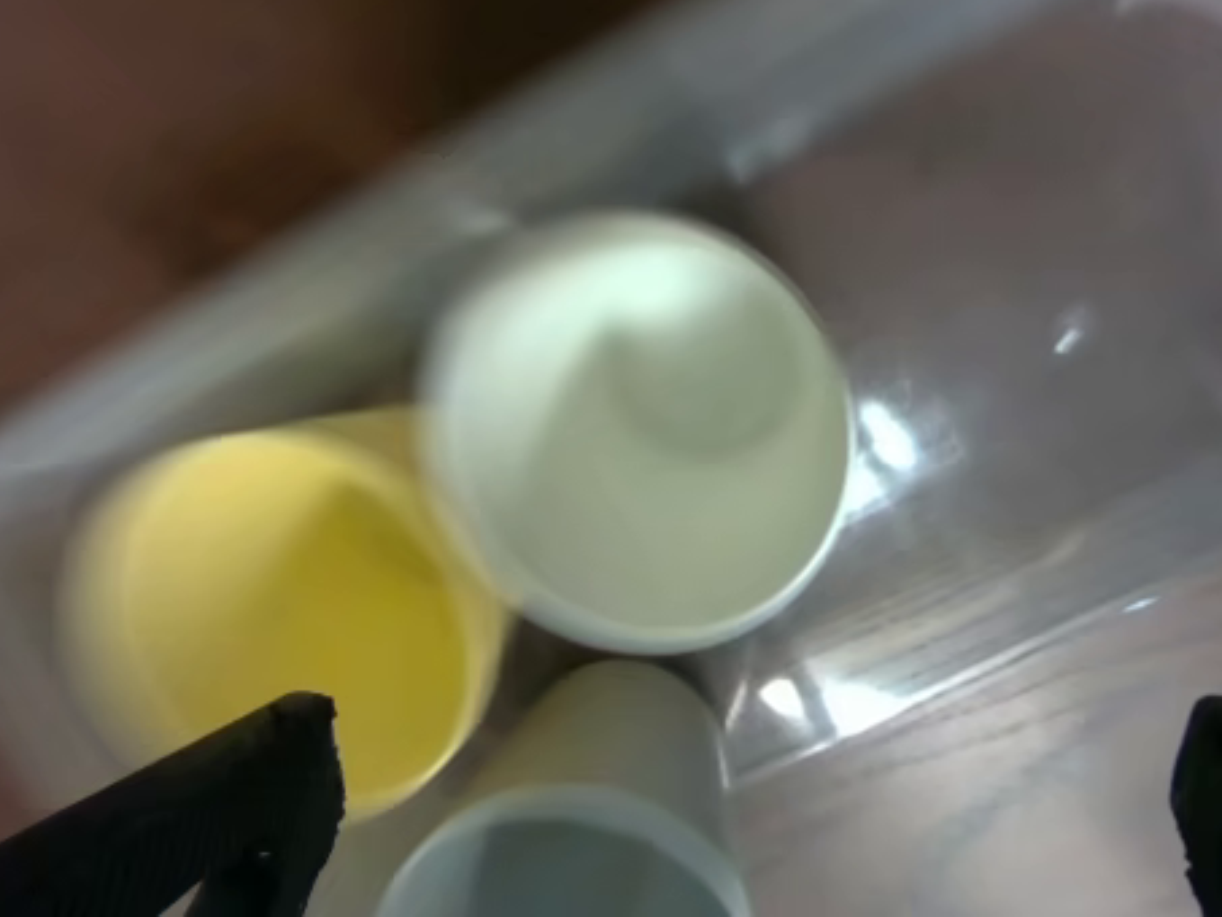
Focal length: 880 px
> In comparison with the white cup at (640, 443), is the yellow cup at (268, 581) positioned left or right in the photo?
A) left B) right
A
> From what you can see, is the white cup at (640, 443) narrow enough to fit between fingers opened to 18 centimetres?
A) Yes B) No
A
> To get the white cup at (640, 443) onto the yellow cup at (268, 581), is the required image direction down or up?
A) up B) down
B
